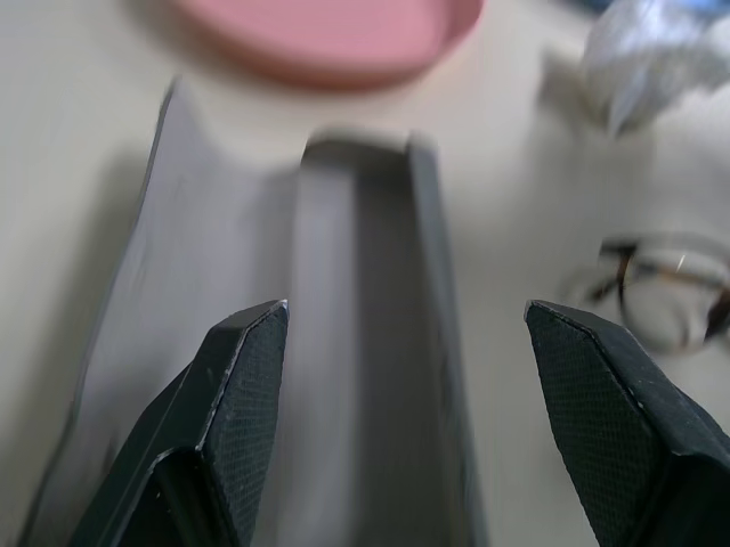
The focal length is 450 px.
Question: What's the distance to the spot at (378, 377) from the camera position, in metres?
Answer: 0.163 m.

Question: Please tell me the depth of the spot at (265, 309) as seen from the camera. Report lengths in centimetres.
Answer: 9.4 cm.

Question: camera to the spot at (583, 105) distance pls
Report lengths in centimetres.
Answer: 27.8 cm.

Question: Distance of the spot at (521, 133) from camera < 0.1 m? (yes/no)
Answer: No.

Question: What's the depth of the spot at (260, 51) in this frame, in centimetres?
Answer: 20.8 cm.

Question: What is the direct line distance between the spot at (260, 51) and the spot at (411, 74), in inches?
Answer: 3.3 in.

